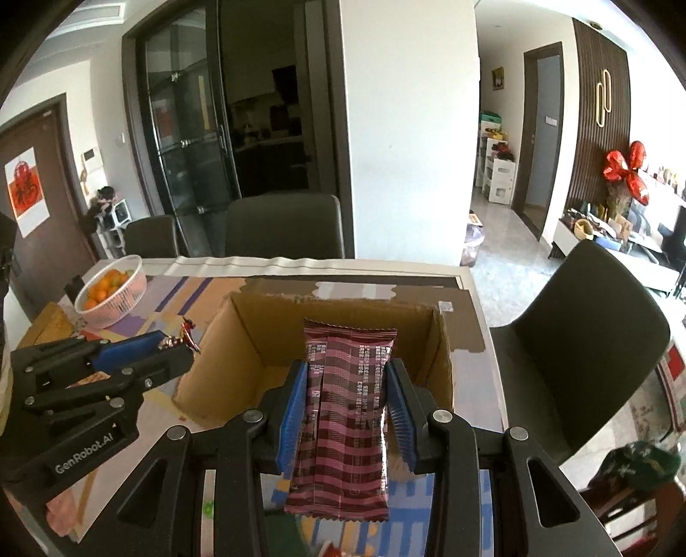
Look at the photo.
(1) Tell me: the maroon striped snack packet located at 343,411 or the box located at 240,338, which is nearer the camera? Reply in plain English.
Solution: Between the maroon striped snack packet located at 343,411 and the box located at 240,338, the lens is nearest to the maroon striped snack packet.
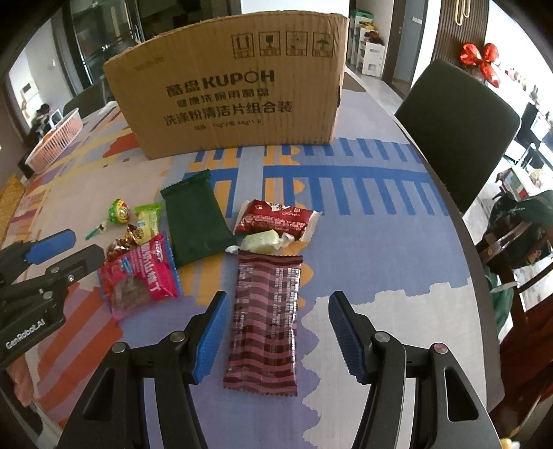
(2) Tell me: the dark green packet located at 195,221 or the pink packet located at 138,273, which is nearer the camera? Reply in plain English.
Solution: Between the dark green packet located at 195,221 and the pink packet located at 138,273, the lens is nearest to the pink packet.
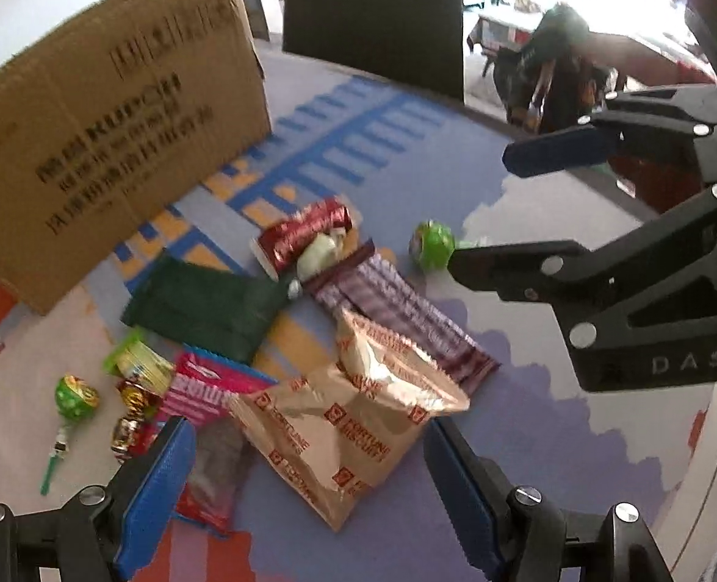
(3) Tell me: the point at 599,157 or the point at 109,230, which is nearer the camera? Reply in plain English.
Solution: Between the point at 599,157 and the point at 109,230, the lens is nearest to the point at 599,157.
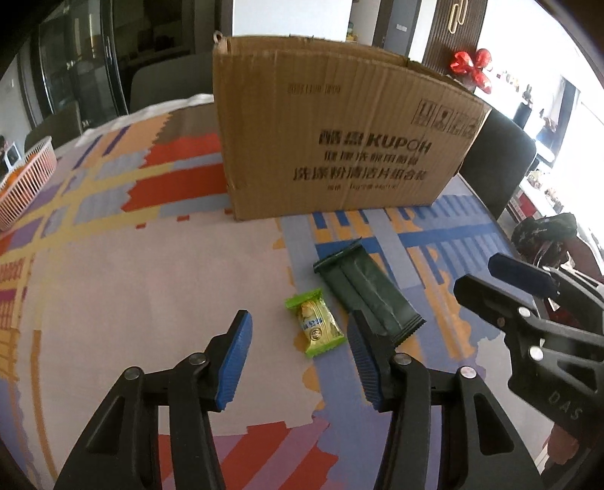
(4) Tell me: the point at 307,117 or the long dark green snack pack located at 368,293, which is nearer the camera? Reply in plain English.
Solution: Between the point at 307,117 and the long dark green snack pack located at 368,293, the lens is nearest to the point at 307,117.
